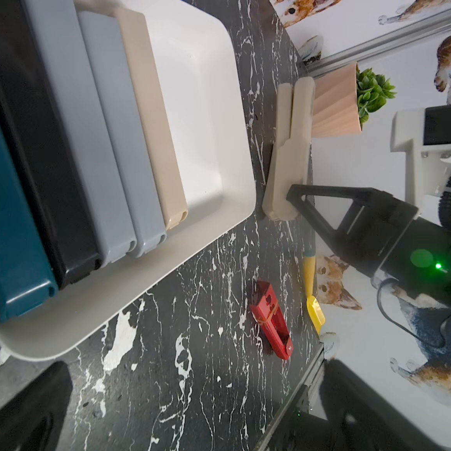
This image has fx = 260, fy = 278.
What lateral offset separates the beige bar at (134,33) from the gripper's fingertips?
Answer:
Left by 4.0 cm
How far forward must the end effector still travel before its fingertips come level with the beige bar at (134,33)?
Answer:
~13.9 cm
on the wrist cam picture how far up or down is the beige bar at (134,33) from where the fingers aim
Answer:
Up by 11.7 cm
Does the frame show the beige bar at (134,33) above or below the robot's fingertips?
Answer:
Above
